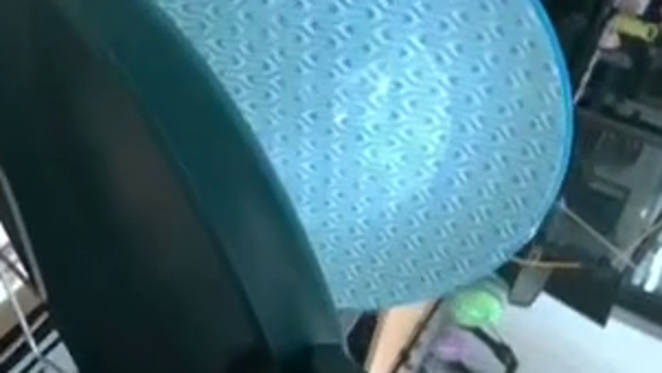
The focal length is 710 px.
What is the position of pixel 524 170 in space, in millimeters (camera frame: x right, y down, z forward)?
(68, -5, 266)

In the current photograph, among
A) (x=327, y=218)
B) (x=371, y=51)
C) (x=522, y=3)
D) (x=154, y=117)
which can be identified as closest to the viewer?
(x=154, y=117)

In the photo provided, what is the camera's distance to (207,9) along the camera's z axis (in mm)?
261

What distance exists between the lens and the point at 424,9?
0.235 m

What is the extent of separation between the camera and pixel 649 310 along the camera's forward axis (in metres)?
4.256

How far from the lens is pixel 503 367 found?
375.7 centimetres

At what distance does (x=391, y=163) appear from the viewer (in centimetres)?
28.5

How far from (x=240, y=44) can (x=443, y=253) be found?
4.65 inches

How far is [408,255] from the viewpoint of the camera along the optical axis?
1.017 ft

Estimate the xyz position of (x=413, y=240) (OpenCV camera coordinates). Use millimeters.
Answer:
(33, 23, 304)

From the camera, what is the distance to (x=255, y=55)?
0.270 metres

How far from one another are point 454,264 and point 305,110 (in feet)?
0.296

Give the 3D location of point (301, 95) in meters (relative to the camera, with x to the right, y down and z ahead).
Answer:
(-0.012, -0.034, 0.275)

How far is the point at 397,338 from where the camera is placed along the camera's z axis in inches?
109.92

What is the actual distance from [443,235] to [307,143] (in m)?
0.066

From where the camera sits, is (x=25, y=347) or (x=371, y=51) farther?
(x=25, y=347)

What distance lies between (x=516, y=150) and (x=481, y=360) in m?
3.599

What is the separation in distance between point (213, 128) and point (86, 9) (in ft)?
0.080

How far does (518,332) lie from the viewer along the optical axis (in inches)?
162.04

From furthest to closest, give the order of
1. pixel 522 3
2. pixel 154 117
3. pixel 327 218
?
pixel 327 218, pixel 522 3, pixel 154 117

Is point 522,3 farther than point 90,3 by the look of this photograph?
Yes

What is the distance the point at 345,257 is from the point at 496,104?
0.105 meters

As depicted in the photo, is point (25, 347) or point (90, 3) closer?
point (90, 3)
